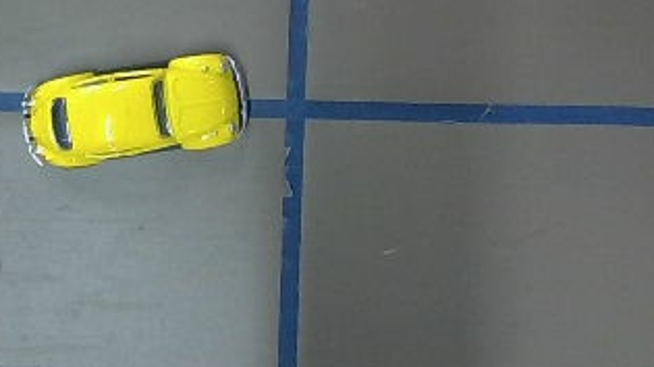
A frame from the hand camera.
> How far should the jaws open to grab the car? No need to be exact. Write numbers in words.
Four centimetres
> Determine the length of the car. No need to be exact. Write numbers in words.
Eleven centimetres
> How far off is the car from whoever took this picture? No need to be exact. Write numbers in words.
Forty-seven centimetres
